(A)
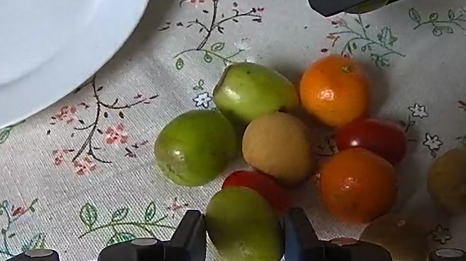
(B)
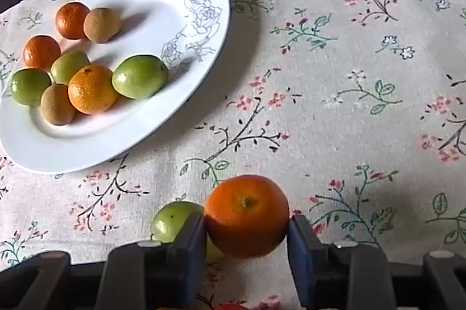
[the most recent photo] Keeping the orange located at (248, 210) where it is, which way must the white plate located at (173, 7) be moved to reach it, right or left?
Right.

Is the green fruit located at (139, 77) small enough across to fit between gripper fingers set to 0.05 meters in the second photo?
Yep.

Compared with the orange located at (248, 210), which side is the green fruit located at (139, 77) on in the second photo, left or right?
Left.

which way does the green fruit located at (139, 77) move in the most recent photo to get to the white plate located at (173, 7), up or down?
Up.

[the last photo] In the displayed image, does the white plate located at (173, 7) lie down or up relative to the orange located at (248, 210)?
Up.

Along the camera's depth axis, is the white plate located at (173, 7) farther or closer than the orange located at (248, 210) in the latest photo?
Farther.

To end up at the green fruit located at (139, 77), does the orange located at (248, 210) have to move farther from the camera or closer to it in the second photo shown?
Farther.

